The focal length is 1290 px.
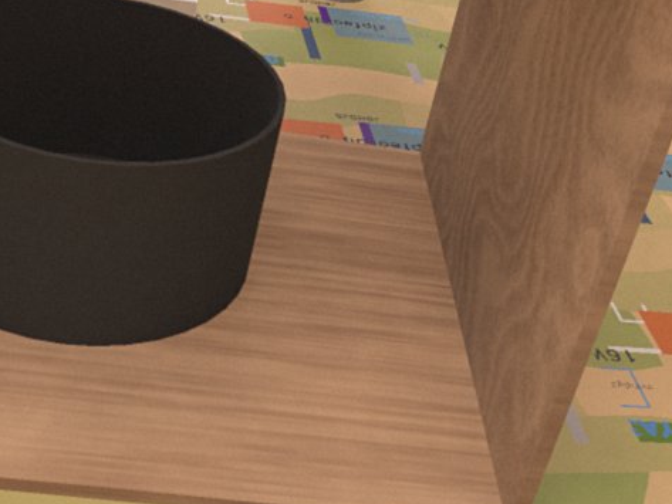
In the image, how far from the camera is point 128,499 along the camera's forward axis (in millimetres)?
507

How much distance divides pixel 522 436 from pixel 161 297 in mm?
169

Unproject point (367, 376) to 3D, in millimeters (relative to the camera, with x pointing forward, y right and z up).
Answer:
(593, 14, -57)

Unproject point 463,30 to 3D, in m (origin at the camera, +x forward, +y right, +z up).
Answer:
(0.717, 0.071, 0.123)

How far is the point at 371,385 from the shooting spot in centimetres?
58.9

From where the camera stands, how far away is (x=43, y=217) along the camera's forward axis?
1.747 feet

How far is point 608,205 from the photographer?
0.463 meters

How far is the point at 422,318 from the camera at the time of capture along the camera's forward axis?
0.641 meters

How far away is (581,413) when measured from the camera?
613 millimetres

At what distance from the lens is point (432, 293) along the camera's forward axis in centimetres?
66.2

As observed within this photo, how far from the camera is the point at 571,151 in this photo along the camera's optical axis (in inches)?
20.09

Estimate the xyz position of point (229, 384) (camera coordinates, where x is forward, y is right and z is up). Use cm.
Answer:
(57.0, -4.7, -5.8)

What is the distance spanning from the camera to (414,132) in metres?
0.825

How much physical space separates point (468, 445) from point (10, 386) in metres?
0.198
